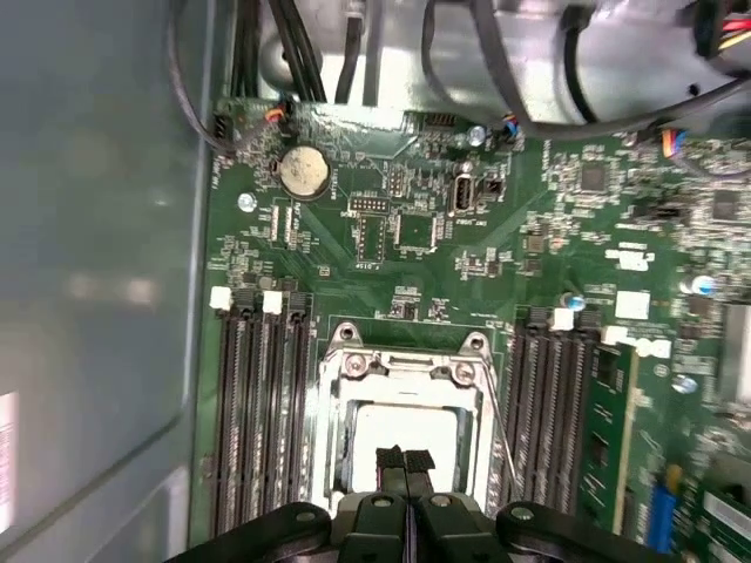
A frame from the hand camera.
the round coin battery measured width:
2.2 cm
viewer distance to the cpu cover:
19.4 cm
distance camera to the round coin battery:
19.0 cm
